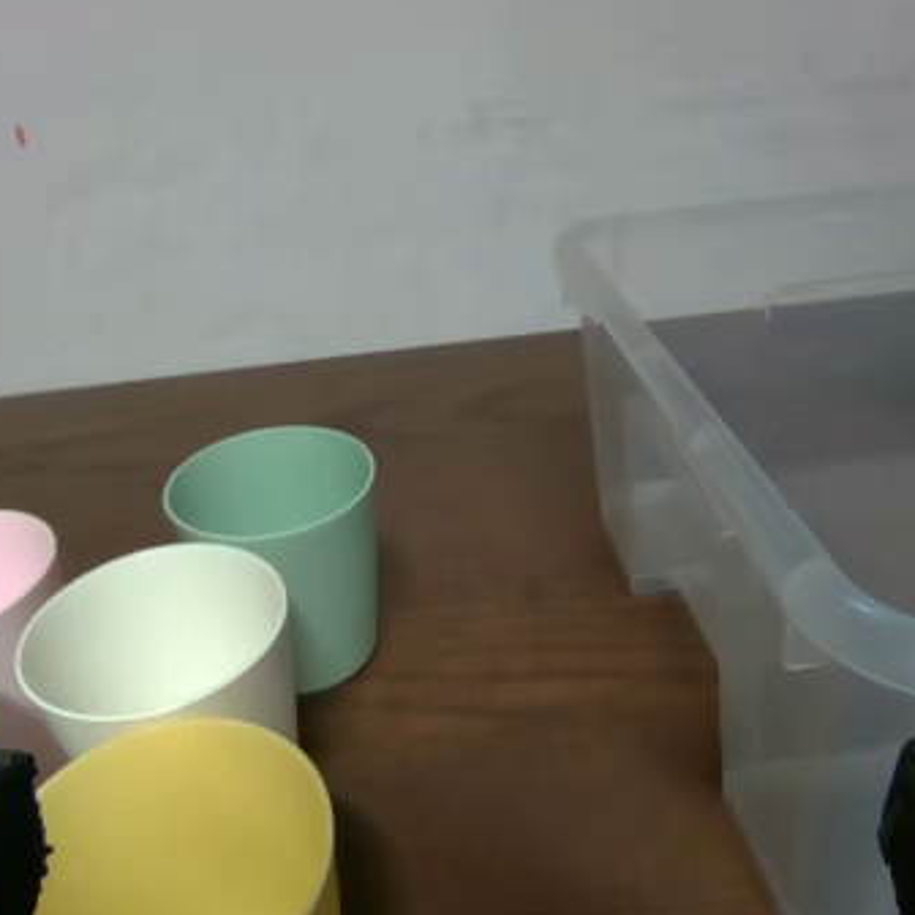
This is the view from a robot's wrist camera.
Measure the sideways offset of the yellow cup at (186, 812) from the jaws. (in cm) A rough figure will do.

7 cm to the left

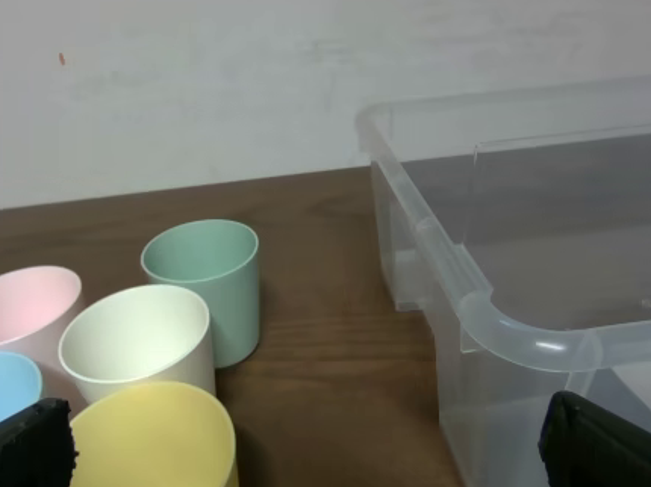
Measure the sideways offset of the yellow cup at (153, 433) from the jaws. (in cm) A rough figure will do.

7 cm to the left

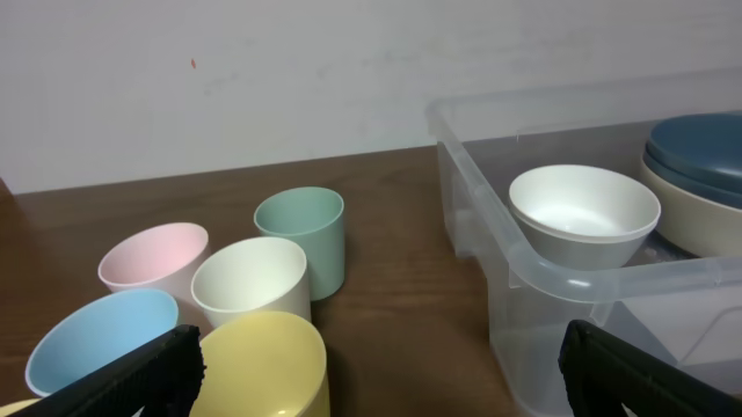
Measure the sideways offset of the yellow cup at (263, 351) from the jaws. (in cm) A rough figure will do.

7 cm to the left

